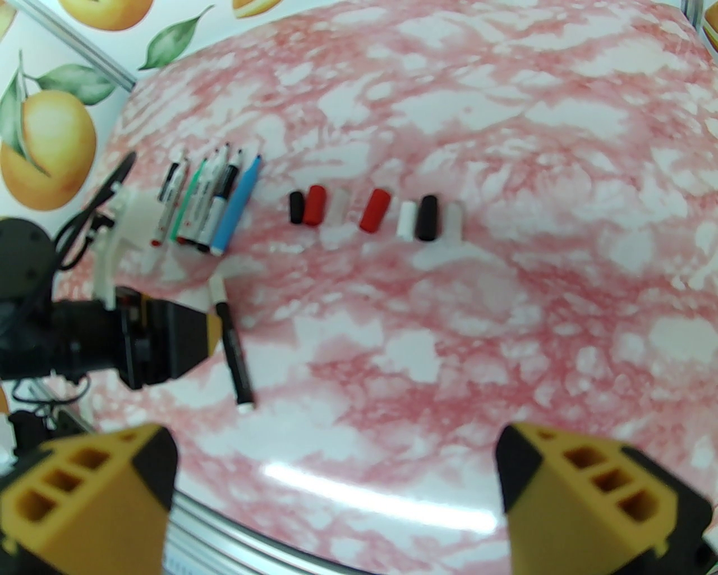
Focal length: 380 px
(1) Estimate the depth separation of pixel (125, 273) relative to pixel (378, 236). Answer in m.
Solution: ~0.145 meters
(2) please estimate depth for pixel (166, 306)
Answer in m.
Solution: ~0.250 meters
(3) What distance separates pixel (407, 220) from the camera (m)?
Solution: ~0.304 meters
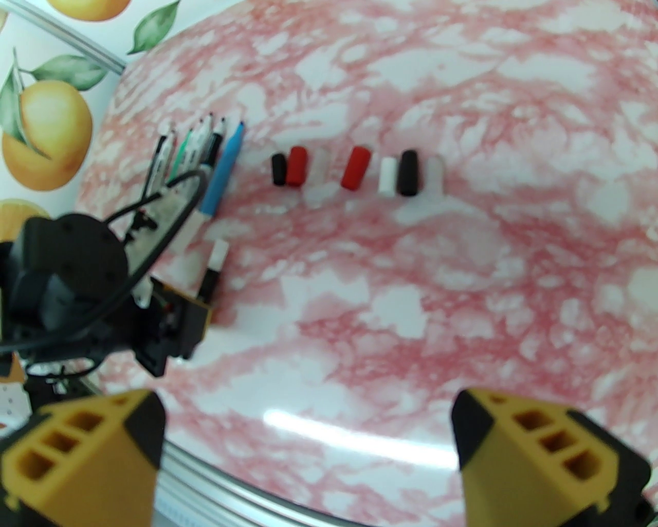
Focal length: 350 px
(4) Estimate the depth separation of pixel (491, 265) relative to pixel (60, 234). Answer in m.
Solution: ~0.084 meters
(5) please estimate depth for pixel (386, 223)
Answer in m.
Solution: ~0.279 meters
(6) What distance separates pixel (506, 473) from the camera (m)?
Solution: ~0.056 meters
